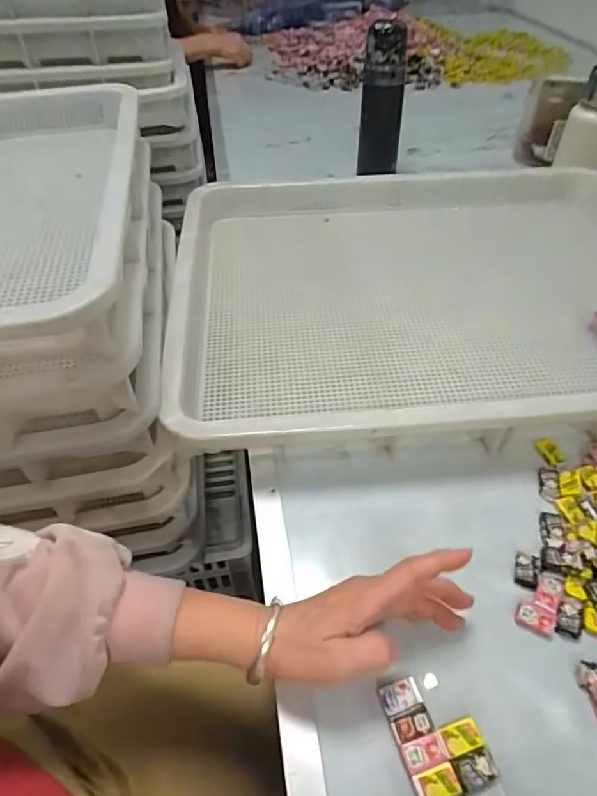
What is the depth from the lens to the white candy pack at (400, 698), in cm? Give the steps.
Edges: (381, 704), (419, 690)
Physical span across the line of sight ≈ 2.8 cm
Apparent span = sqrt((419 - 381)^2 + (704 - 690)^2) = 40 px
Focal length ≈ 500 px
Distance = focal length * physical span / apparent span = 500 * 2.8 / 40 = 35.0 cm
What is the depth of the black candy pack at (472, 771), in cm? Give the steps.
Edges: (468, 752), (483, 790)
Physical span across the line of sight ≈ 2.5 cm
Apparent span = sqrt((483 - 468)^2 + (790 - 752)^2) = 41 px
Distance = focal length * physical span / apparent span = 500 * 2.5 / 41 = 30.5 cm
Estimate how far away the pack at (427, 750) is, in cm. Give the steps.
Edges: (403, 762), (445, 744)
Physical span across the line of sight ≈ 2.9 cm
Apparent span = sqrt((445 - 403)^2 + (762 - 744)^2) = 46 px
Distance = focal length * physical span / apparent span = 500 * 2.9 / 46 = 31.5 cm
